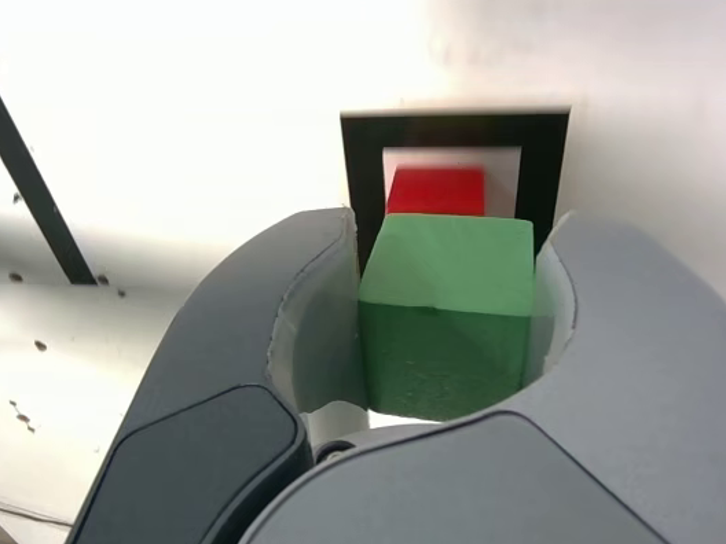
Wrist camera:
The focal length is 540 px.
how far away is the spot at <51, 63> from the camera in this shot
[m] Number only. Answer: 0.244
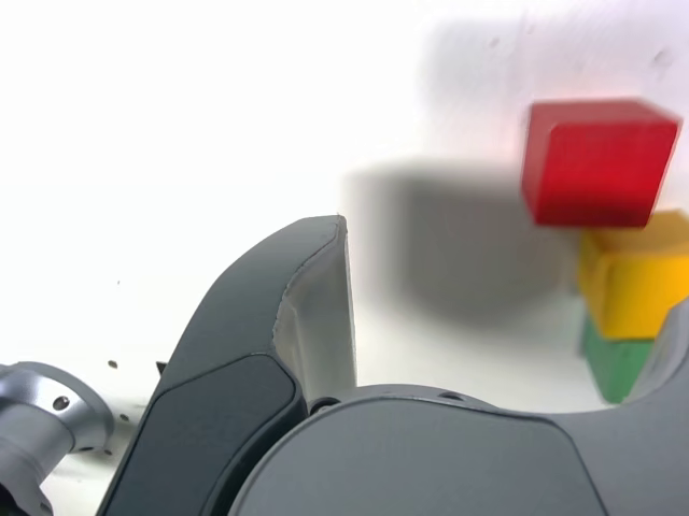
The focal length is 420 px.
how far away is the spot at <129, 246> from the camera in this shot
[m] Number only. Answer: 0.264
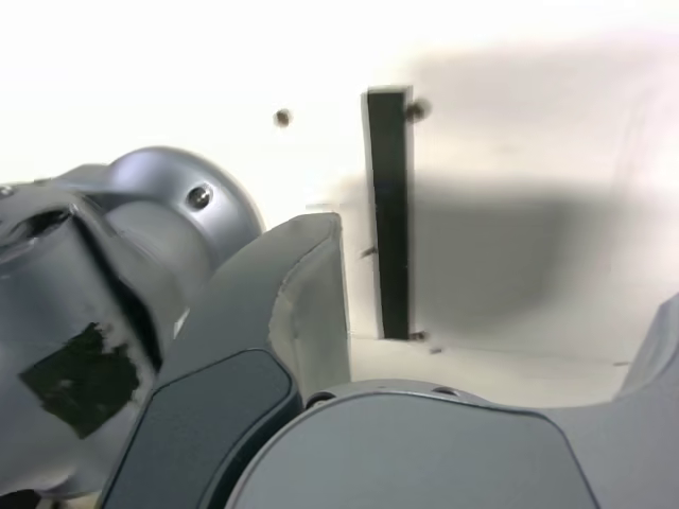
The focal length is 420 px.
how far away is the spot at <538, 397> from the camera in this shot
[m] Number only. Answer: 0.258
